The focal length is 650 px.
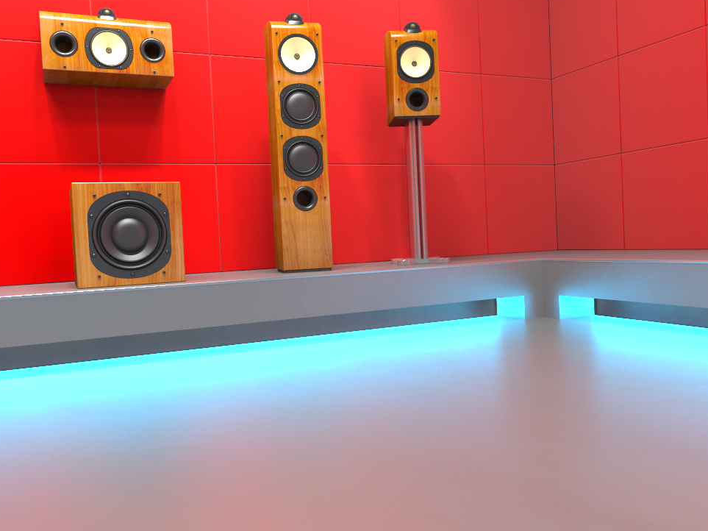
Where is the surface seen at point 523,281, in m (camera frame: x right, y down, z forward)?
(0.72, 0.07, 2.76)

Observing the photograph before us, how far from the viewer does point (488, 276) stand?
2689 millimetres

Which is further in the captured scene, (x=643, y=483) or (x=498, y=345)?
(x=498, y=345)

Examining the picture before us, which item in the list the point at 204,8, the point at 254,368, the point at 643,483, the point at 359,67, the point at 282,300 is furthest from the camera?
the point at 359,67

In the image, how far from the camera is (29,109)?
2.68 meters

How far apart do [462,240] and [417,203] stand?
2.56 feet

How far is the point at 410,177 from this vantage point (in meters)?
2.90

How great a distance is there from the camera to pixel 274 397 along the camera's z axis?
5.22ft

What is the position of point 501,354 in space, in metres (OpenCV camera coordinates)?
(0.45, 0.27, 2.01)

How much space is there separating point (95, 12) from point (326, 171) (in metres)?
1.22

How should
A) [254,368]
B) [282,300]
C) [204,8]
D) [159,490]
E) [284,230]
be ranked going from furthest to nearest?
[204,8]
[284,230]
[282,300]
[254,368]
[159,490]

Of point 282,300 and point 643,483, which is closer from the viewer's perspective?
point 643,483

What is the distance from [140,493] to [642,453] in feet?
2.66

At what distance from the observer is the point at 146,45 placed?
2.66m

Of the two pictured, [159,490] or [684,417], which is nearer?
[159,490]

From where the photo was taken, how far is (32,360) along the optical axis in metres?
2.17

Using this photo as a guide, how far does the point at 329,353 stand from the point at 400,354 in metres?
0.24

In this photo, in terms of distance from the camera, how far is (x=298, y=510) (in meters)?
0.92

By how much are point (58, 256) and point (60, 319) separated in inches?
32.0

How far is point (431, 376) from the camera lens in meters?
1.75

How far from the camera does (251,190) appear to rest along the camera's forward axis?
307 centimetres

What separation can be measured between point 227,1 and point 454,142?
4.49ft

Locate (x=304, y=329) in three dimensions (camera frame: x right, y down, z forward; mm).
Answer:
(-194, 253, 2572)
